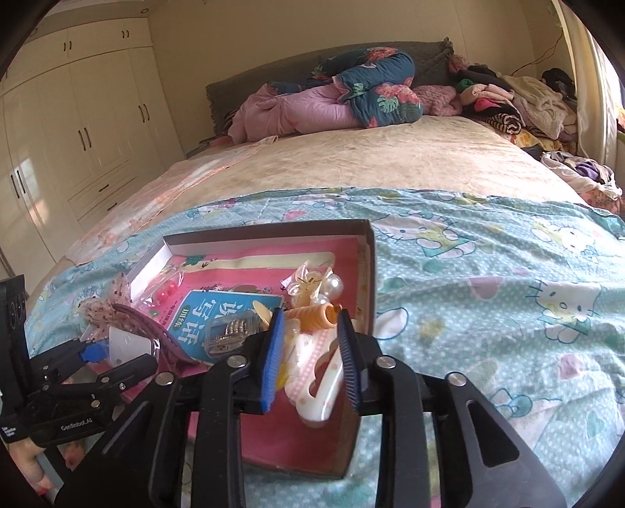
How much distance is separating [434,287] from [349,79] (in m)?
1.100

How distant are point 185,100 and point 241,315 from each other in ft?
9.462

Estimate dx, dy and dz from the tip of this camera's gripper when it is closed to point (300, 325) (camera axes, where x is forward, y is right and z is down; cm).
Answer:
(2.4, -0.7, 0.8)

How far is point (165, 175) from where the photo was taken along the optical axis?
1.219m

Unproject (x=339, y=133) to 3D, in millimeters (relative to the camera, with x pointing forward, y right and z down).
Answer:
(917, 124, -523)

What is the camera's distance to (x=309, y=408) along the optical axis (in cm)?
11.3

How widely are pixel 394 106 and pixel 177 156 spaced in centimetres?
256.5

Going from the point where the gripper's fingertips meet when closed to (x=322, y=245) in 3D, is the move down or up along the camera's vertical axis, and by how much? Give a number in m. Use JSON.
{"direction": "up", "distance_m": 0.049}

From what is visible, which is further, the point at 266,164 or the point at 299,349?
the point at 266,164

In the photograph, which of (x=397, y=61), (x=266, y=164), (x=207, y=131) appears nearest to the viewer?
(x=266, y=164)

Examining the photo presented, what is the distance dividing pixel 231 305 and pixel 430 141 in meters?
0.719

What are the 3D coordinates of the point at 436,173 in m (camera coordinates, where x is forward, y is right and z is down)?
(0.408, 0.249, -0.164)

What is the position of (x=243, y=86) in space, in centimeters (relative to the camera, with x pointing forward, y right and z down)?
(165.1, -58.2, -148.0)

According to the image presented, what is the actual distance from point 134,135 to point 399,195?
8.818ft

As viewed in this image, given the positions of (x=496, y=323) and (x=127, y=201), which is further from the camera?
(x=127, y=201)

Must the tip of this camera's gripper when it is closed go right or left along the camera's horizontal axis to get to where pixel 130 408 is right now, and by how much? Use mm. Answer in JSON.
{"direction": "left", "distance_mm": 55}

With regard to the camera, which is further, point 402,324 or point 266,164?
point 266,164

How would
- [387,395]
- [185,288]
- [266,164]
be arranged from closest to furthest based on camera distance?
[387,395] → [185,288] → [266,164]

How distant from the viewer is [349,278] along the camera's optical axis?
0.752 feet

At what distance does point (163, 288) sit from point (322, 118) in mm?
1010

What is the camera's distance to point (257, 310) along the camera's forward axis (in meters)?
0.184

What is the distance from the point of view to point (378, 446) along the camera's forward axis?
106 mm

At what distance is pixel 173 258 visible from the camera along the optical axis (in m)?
0.331

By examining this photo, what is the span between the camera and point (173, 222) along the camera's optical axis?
0.440m

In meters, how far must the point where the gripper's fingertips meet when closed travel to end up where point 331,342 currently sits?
0.029

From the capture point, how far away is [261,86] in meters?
1.613

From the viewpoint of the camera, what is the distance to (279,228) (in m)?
0.272
